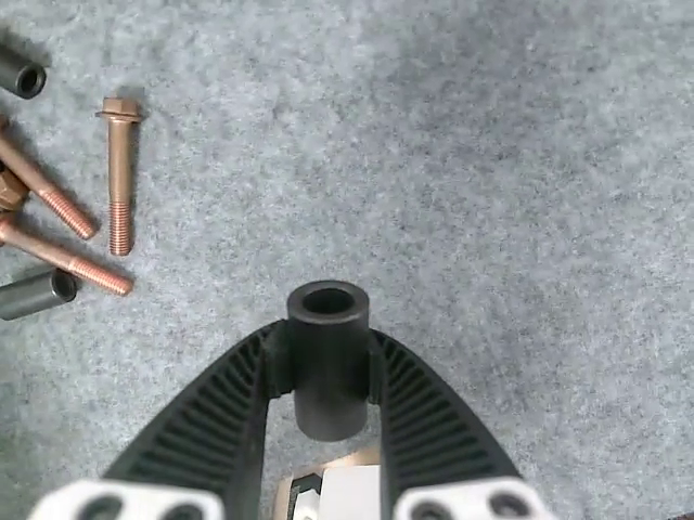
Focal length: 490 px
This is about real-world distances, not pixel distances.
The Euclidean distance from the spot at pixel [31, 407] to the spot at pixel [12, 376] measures 0.020 m.
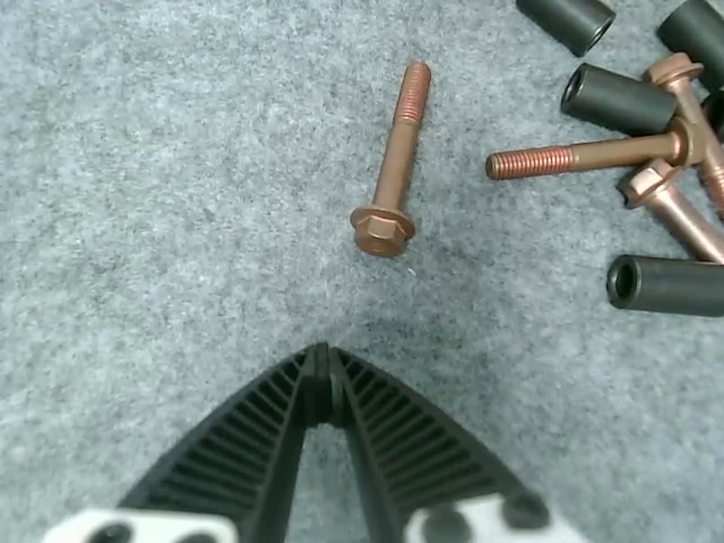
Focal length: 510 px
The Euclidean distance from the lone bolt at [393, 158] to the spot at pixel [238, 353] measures 0.080 m.
